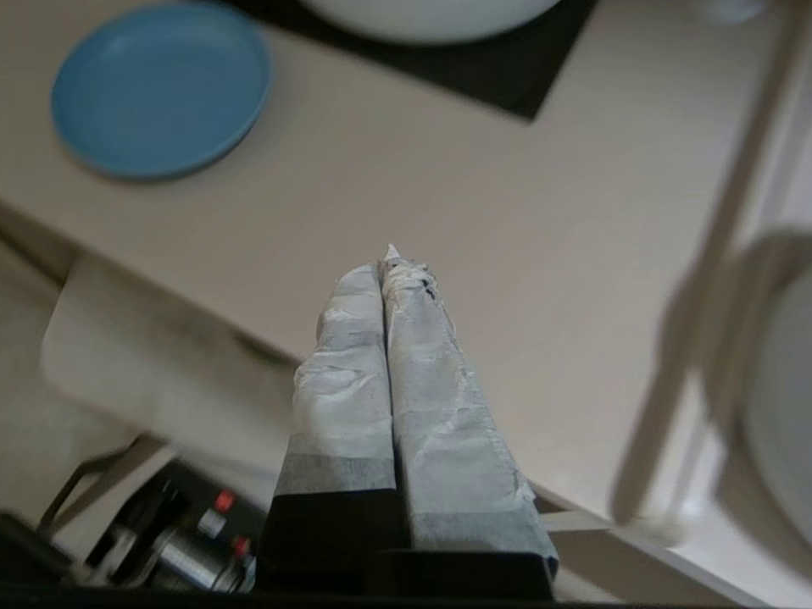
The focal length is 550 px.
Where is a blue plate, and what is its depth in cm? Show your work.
Position in the image: (162, 80)
Edges: (55, 126), (268, 55)
Apparent size = sqrt((268 - 55)^2 + (126 - 55)^2) = 225 px
True size: about 18.3 cm
Depth = focal length * true size / apparent size = 550 * 18.3 / 225 = 44.7 cm
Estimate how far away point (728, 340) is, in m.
0.332
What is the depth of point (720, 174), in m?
0.398
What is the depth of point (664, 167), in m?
0.404
